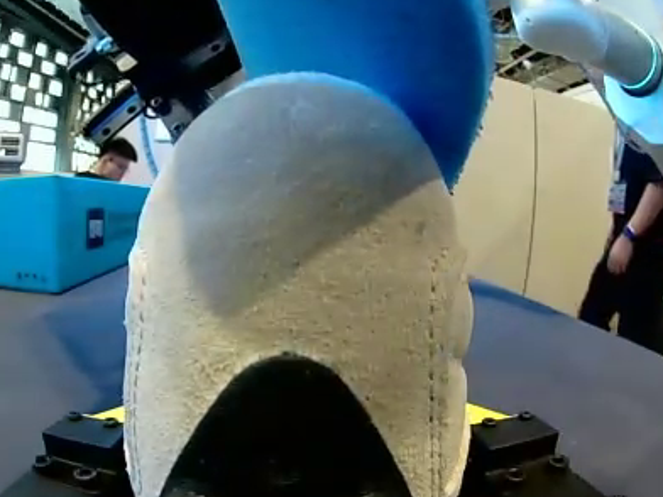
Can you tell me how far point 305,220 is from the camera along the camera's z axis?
0.067m

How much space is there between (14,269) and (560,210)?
2841 millimetres

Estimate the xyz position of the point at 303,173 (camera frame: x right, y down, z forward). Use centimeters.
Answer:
(-0.5, -1.4, 6.7)

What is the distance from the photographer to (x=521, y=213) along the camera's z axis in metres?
2.219

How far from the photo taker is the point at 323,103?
0.068 meters

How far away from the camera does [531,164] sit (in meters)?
2.186

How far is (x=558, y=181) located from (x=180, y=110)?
273.1 centimetres

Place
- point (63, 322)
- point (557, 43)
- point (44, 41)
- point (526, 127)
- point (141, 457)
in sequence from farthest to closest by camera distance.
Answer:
1. point (44, 41)
2. point (526, 127)
3. point (557, 43)
4. point (63, 322)
5. point (141, 457)

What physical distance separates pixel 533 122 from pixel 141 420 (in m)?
2.736

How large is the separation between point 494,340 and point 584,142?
9.029 feet

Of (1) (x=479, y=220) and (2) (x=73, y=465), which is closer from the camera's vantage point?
(2) (x=73, y=465)

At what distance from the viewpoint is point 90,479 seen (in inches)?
2.25

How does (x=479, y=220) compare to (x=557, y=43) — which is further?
(x=479, y=220)

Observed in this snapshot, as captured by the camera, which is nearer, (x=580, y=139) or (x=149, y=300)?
(x=149, y=300)

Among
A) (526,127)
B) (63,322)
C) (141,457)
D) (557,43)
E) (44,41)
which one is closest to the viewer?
(141,457)

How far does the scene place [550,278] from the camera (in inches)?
89.71

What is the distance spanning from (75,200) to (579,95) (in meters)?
4.499

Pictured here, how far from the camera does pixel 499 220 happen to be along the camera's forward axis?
7.270 ft

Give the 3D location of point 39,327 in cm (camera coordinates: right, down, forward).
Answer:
(-25.2, 6.7, 22.9)

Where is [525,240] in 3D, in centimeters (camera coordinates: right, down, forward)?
(135.4, -6.1, 224.0)

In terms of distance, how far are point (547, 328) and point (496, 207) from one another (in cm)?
209.0

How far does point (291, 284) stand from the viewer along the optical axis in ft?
0.214

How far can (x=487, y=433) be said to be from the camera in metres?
0.083
